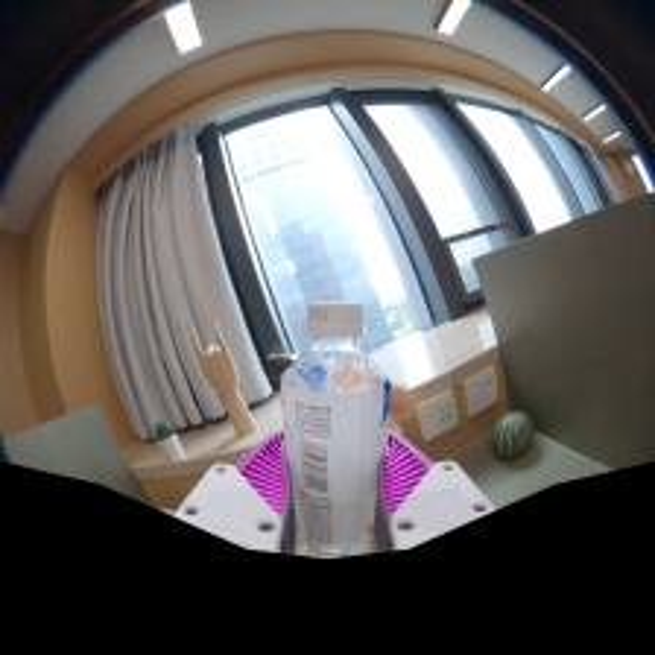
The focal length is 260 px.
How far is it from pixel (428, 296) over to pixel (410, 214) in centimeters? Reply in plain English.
Pixel (428, 296) and pixel (410, 214) are 37.9 centimetres apart.
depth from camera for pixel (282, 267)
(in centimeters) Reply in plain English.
From where the picture was taken, pixel (282, 267) is about 109.4 centimetres away.
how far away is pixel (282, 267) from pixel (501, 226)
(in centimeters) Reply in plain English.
The vector from pixel (501, 226) to pixel (282, 267) has a length of 118.6 centimetres.
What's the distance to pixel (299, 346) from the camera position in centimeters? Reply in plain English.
The distance from the camera to pixel (299, 346) is 110.2 centimetres.
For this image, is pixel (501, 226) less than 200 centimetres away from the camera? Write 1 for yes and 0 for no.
1
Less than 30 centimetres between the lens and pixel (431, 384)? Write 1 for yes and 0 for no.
0
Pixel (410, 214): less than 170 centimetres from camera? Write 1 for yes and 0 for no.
1
